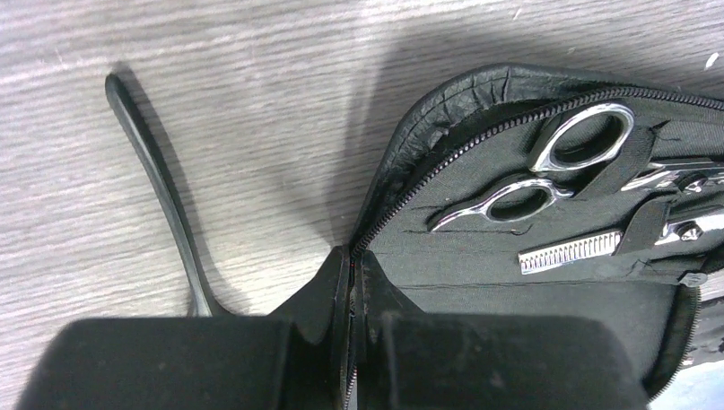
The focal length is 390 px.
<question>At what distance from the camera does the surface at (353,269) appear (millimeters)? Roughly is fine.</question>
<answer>118</answer>
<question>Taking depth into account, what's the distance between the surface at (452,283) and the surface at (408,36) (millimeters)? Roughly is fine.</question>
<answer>113</answer>
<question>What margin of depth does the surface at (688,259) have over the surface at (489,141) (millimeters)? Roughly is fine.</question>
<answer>81</answer>
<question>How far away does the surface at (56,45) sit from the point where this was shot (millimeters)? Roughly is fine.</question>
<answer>90</answer>
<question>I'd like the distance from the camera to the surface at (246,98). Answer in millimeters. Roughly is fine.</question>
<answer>109</answer>
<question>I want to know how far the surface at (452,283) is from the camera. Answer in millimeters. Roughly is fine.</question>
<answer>179</answer>
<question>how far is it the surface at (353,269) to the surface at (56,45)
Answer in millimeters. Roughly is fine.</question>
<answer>95</answer>
